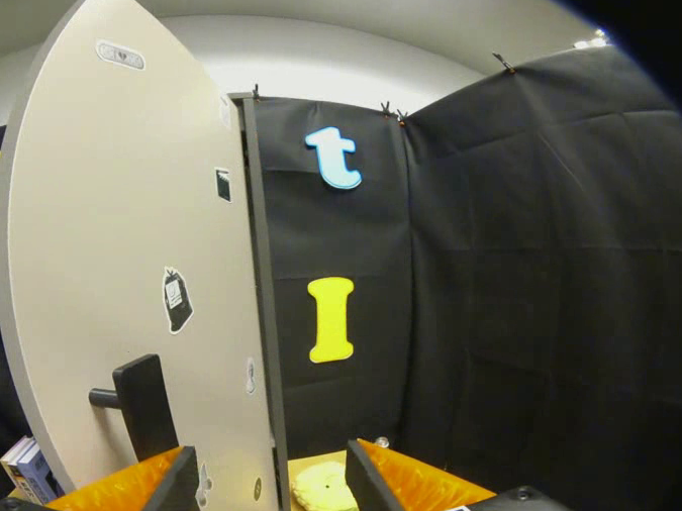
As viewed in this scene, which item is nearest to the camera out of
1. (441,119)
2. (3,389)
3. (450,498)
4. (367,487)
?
(450,498)

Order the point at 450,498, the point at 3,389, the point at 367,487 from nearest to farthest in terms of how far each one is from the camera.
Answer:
the point at 450,498 < the point at 367,487 < the point at 3,389

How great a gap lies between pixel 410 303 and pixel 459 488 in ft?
3.285

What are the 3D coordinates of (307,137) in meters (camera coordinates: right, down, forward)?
(-0.084, -0.425, 0.978)

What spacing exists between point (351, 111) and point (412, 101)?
0.325m

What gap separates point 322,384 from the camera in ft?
3.084

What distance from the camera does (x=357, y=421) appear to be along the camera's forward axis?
978mm

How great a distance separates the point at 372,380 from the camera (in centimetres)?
100.1

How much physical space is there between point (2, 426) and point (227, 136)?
3.520 ft

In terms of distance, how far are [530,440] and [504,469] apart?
13.9cm

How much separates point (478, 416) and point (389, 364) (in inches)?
14.19

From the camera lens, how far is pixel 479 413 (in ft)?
2.571

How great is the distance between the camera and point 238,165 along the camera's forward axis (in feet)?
1.199

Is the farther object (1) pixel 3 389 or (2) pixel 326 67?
(2) pixel 326 67

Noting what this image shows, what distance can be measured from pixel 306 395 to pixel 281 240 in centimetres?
53.8

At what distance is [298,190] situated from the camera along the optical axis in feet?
3.129

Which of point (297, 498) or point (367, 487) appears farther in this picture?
point (297, 498)

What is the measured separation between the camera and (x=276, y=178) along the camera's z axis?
3.059 feet

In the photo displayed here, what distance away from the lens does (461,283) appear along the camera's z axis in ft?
2.999

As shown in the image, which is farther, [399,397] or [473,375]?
[399,397]

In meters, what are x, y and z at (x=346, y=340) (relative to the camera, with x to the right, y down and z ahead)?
(0.021, 0.293, 0.974)

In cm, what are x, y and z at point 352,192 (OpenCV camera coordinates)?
(4.0, -22.5, 101.7)

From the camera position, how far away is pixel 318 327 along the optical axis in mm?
945
